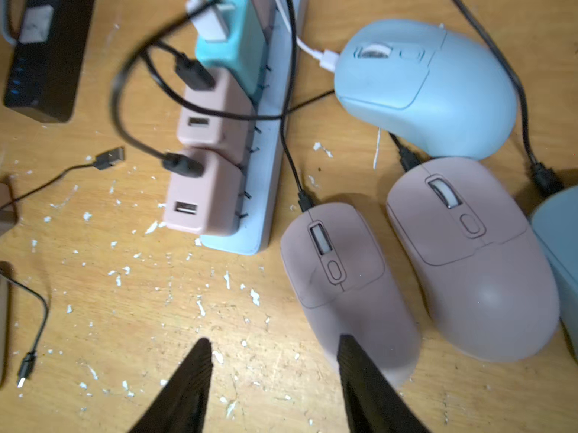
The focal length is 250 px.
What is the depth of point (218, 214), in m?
0.133
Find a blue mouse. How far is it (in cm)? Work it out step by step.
Position in the image: (421, 82)
Endpoints: (347, 44), (512, 129)
Size in pixels = sqrt((512 - 347)**2 + (129 - 44)**2) = 186 px
Physical size ~ 10.5 cm
Distance from the camera = focal length * physical size / size in pixels = 250 * 10.5 / 186 = 14.1 cm
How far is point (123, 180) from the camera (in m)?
0.227
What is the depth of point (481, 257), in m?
0.121
